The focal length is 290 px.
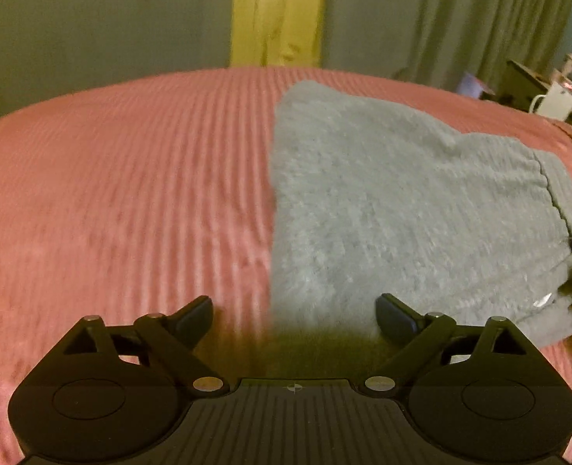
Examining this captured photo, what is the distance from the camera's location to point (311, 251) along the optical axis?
0.509 feet

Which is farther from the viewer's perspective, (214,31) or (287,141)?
(214,31)

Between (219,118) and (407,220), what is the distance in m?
0.220

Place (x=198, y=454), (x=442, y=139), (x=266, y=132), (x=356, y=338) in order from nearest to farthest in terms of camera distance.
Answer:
(x=198, y=454) → (x=356, y=338) → (x=442, y=139) → (x=266, y=132)

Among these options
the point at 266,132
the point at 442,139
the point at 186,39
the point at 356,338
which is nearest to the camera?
the point at 356,338

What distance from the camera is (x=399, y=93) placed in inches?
15.57

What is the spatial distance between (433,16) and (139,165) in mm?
1248

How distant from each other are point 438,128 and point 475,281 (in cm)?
15.0

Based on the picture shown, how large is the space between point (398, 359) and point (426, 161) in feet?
0.679

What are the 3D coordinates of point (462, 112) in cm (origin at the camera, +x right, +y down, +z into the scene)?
(29.1, -20.1, 39.3)

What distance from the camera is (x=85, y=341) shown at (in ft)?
0.249

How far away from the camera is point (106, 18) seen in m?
0.642

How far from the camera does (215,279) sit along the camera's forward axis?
0.601 ft

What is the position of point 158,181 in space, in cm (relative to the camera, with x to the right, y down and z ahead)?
(-11.0, -4.4, 23.2)

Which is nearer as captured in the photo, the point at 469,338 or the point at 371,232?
the point at 469,338

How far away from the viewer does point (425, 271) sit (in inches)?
6.56

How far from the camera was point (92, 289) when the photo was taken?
6.71 inches

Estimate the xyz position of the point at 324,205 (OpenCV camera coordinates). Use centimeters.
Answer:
(2.3, -1.6, 17.6)

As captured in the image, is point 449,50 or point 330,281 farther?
point 449,50

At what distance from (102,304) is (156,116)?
223 mm

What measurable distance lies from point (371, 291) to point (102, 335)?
129 millimetres

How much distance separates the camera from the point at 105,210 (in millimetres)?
209

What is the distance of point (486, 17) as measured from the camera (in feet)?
2.625
